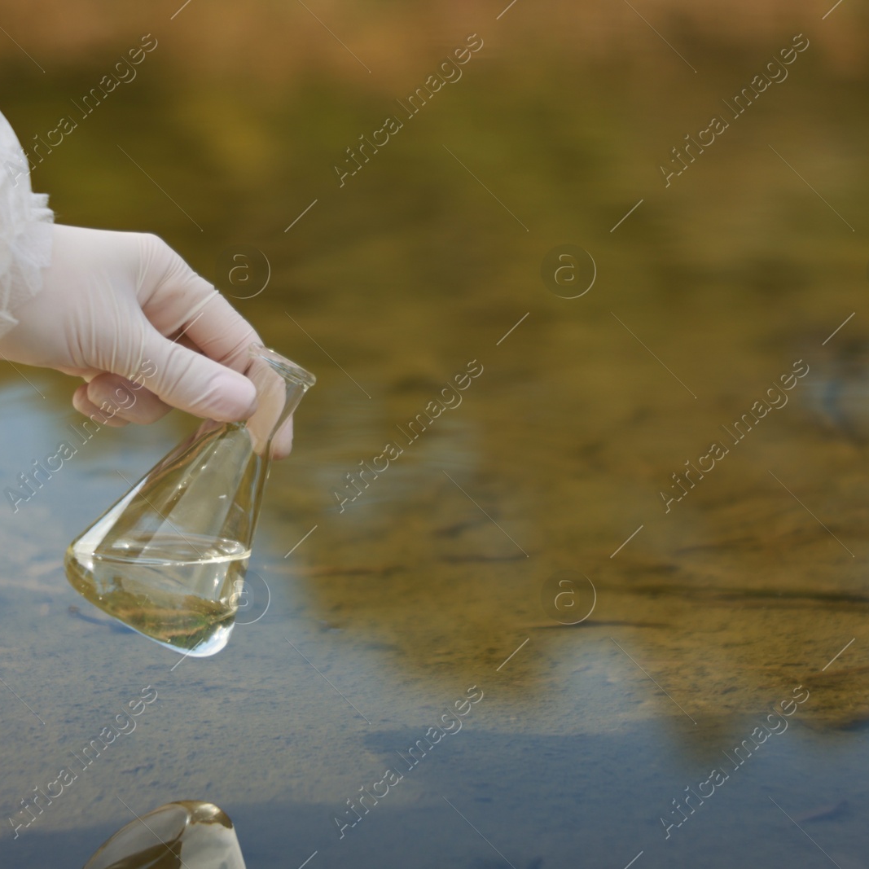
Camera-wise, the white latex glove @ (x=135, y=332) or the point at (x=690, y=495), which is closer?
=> white latex glove @ (x=135, y=332)
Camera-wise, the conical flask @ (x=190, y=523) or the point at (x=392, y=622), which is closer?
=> conical flask @ (x=190, y=523)
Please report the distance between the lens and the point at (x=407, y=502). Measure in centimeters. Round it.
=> 97
